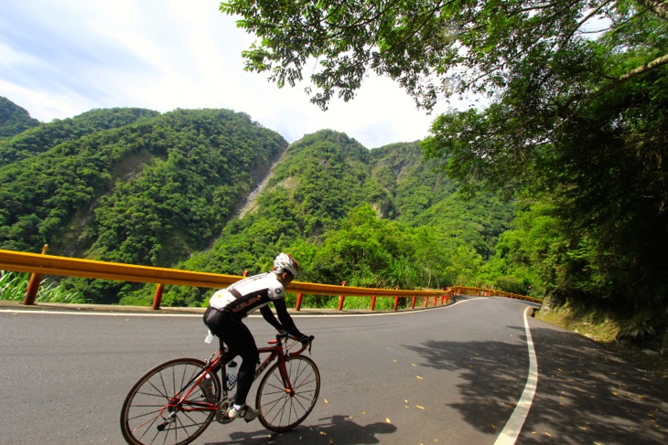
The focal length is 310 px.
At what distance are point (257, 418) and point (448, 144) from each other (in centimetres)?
805

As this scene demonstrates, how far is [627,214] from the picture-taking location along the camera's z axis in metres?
7.93

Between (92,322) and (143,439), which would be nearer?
(143,439)

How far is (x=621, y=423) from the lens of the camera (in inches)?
165

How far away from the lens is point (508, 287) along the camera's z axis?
63.0 metres

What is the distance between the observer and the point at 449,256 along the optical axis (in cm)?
4847

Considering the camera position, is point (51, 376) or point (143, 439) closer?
point (143, 439)

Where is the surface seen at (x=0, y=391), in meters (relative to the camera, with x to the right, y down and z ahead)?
(-2.97, 1.51, 2.74)

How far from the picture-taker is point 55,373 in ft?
10.6

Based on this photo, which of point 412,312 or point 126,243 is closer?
point 412,312

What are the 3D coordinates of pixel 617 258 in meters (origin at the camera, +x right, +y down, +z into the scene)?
(8.79, 1.11, 9.55)

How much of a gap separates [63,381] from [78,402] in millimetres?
488

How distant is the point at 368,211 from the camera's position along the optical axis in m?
30.6

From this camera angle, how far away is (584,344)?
430 inches

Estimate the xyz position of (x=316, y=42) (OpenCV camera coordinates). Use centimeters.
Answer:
(-32, -322, 550)

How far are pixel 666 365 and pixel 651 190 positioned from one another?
4.73 meters

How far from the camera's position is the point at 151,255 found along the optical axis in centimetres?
6656

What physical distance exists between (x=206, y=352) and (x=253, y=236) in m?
71.6

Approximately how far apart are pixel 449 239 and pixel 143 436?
247 feet

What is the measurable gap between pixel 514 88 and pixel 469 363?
6.03 metres

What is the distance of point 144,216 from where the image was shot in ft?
229

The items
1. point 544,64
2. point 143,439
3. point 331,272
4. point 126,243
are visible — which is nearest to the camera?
point 143,439

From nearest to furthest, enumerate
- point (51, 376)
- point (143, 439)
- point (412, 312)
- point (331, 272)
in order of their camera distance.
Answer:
point (143, 439) → point (51, 376) → point (412, 312) → point (331, 272)
